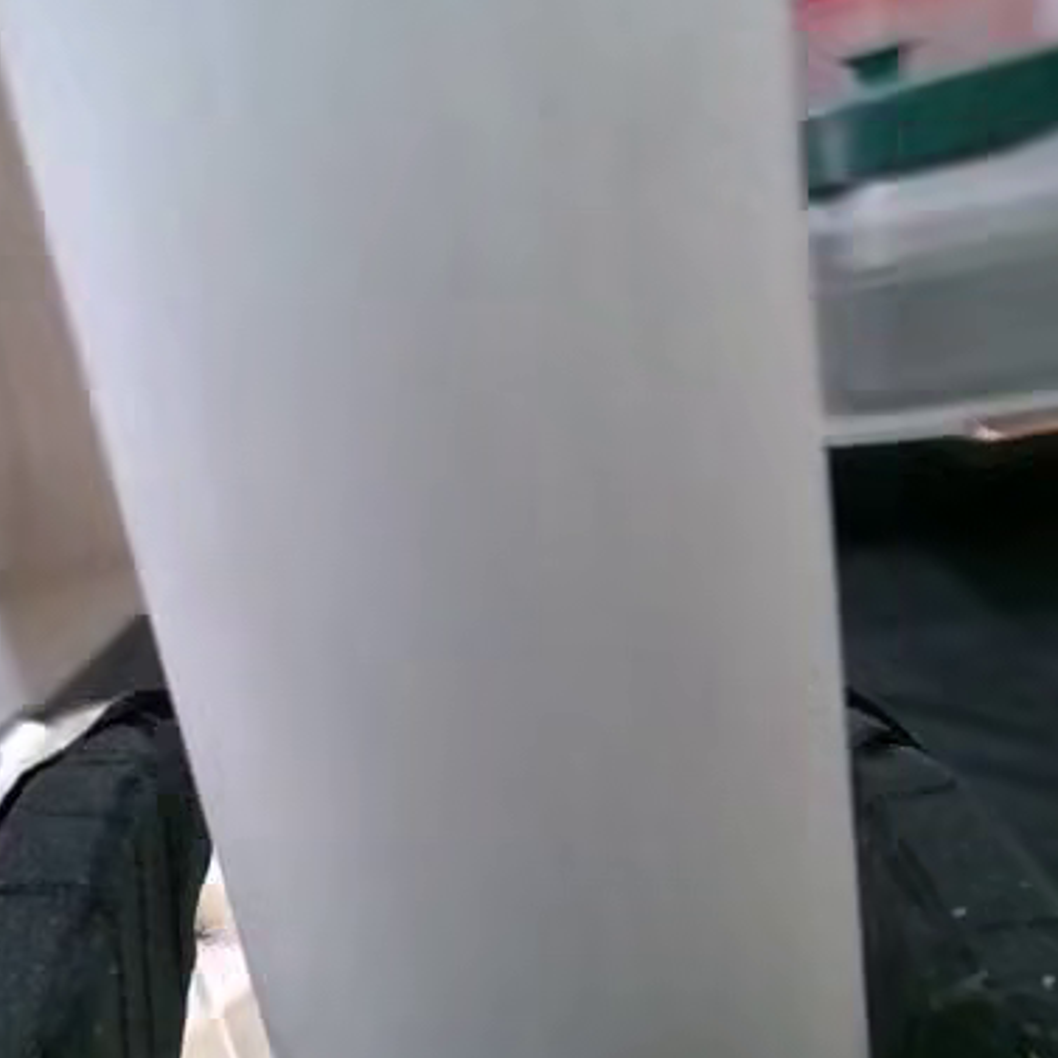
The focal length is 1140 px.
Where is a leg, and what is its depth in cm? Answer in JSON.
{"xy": [444, 506], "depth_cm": 5.5}
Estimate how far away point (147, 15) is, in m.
0.054
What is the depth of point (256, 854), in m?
0.065
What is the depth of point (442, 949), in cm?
6.1
